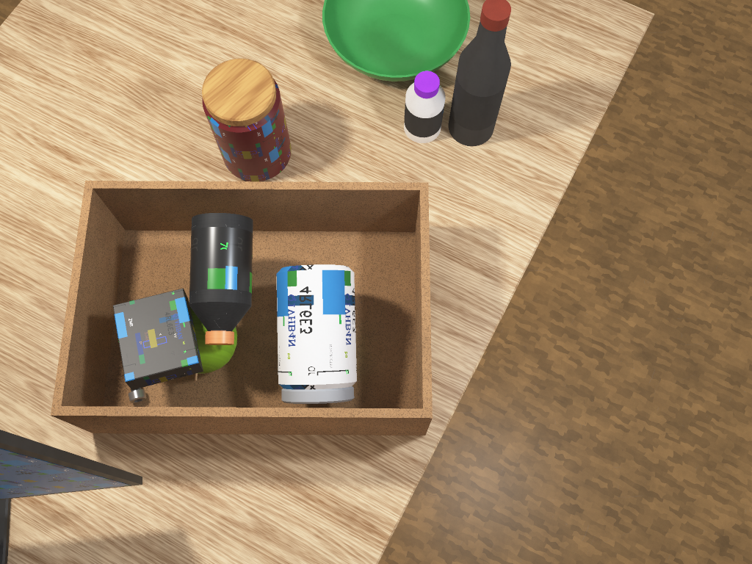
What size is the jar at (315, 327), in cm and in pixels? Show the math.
Physical size ≈ 14.4 cm
Endpoints: (314, 264), (318, 403)
Size in the image = sqrt((318 - 314)^2 + (403 - 264)^2) = 139 px
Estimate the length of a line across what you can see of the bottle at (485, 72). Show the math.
Physical size ≈ 5.8 cm
Endpoints: (457, 67), (508, 77)
Size in the image = sqrt((508 - 457)^2 + (77 - 67)^2) = 52 px
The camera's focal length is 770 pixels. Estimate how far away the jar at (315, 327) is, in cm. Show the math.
Distance from the camera = focal length * physical size / size in the image = 770 * 14.4 / 139 = 79.8 cm
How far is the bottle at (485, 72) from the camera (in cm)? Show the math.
Distance from the camera = focal length * physical size / size in the image = 770 * 5.8 / 52 = 85.9 cm
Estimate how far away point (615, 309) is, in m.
1.674
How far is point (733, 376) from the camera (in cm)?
162.5
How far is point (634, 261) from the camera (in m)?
1.712
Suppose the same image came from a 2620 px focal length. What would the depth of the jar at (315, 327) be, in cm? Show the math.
Distance from the camera = focal length * physical size / size in the image = 2620 * 14.4 / 139 = 271.4 cm
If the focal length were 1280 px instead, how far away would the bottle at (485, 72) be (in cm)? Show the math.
Distance from the camera = focal length * physical size / size in the image = 1280 * 5.8 / 52 = 142.8 cm
